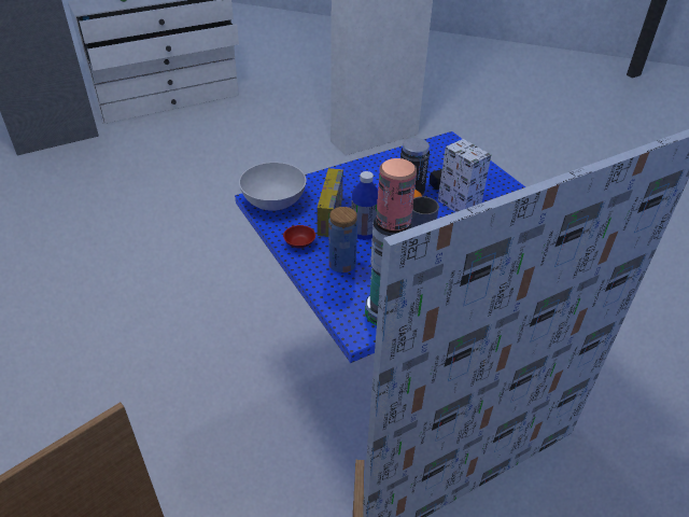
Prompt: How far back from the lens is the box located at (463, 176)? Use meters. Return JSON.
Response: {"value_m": 1.56}

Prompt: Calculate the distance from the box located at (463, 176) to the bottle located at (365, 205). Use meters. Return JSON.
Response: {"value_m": 0.27}

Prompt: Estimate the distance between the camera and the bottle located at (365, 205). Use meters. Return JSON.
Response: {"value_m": 1.48}

